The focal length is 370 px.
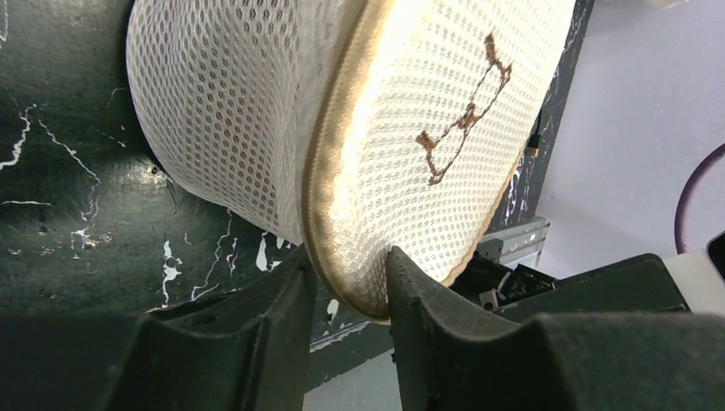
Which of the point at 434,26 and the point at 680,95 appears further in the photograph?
the point at 680,95

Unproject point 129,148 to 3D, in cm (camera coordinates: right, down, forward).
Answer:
(-11.8, -3.2, 19.2)

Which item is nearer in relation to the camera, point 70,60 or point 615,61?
point 70,60

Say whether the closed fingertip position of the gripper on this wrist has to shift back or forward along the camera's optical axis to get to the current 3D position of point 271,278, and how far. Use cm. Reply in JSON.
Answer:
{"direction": "back", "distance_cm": 4.4}

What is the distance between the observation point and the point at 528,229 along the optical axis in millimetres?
639

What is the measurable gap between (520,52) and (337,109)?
4.05 inches

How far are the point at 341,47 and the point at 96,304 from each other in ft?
0.666

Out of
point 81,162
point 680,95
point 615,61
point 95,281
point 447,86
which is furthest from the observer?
point 615,61

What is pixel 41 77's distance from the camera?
16.1 centimetres

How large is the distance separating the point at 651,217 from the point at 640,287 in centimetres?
52.0

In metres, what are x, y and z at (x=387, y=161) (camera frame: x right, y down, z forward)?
(0.010, -0.015, 0.115)

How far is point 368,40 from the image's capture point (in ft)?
0.287

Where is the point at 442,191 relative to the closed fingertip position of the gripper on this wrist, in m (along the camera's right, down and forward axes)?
(0.038, -0.025, 0.001)

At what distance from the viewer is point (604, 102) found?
1.942ft

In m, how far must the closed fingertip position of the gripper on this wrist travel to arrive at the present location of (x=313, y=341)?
0.219

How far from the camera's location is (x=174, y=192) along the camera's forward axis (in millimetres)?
214

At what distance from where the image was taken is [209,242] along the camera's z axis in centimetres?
23.8

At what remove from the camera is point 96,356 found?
0.031 metres

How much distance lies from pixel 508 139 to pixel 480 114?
0.140 feet

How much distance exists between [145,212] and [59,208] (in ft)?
0.128

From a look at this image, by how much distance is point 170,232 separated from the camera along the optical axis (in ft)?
0.720

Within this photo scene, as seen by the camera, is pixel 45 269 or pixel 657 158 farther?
pixel 657 158

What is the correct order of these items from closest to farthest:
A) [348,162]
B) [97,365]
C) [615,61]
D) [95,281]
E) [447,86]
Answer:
[97,365] → [348,162] → [447,86] → [95,281] → [615,61]

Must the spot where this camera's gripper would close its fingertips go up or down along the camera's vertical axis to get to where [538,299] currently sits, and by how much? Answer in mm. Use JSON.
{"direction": "down", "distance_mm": 25}

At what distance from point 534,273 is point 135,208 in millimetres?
397

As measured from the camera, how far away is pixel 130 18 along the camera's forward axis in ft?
0.559

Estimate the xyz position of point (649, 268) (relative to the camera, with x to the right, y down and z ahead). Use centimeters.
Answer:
(13.4, 2.7, 16.6)
